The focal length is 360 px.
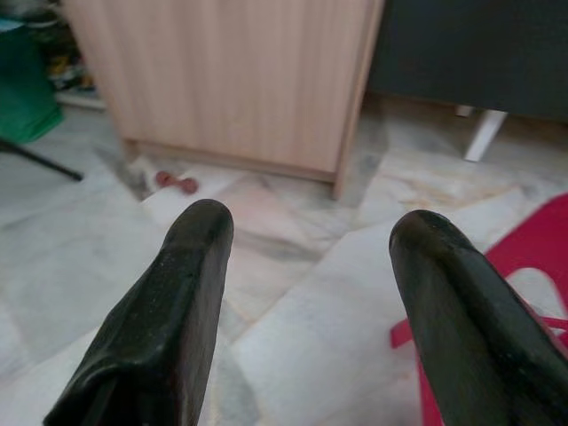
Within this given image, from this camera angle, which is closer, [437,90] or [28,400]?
[28,400]

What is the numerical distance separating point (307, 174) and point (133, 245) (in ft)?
1.415

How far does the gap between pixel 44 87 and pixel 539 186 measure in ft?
4.544

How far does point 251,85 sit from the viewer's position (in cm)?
72.1

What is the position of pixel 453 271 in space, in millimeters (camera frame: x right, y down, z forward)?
(33, 12, 71)

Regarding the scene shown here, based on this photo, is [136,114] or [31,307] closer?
[31,307]

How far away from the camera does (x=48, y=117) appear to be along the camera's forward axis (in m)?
1.016

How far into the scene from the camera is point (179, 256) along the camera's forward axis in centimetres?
7.1

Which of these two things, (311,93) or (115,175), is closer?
(311,93)

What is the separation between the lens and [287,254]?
795mm

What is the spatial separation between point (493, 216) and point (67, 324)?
0.970 m

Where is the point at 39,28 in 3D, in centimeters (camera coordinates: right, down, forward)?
(-71.8, -53.1, 104.8)

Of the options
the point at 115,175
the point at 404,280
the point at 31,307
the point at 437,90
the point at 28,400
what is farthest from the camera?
the point at 115,175

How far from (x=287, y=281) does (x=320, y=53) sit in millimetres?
445

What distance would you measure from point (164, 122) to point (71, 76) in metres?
0.506

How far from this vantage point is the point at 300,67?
0.674 meters

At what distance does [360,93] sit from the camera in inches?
27.30

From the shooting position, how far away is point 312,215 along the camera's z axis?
872 mm

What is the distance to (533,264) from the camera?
1.184 feet

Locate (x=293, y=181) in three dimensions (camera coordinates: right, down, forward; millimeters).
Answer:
(18, -78, 944)

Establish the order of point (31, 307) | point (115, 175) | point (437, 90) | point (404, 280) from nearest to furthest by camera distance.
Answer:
point (404, 280)
point (31, 307)
point (437, 90)
point (115, 175)

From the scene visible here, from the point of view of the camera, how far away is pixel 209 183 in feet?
3.027

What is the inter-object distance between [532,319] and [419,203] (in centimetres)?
90.3
